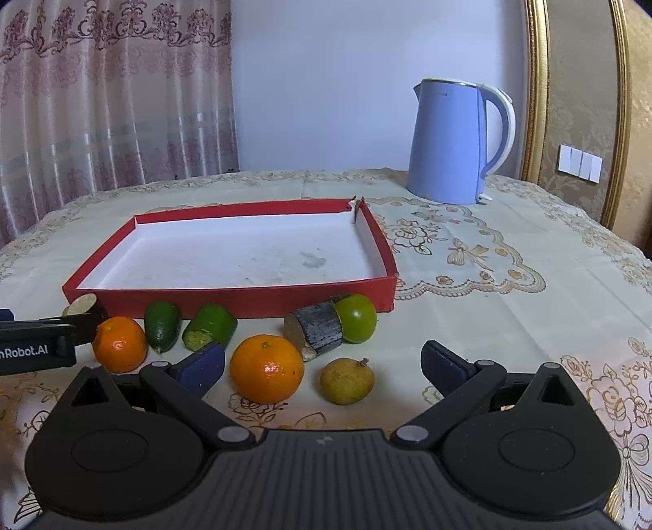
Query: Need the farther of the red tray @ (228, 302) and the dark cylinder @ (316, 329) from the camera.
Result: red tray
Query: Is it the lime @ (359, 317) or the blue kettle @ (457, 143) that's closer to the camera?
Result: lime
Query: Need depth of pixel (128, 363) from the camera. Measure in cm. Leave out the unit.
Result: 18.1
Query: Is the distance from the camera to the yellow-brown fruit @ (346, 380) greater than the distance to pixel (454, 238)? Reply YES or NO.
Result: NO
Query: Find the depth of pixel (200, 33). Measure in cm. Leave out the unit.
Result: 95.0
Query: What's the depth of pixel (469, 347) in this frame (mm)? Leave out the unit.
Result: 213
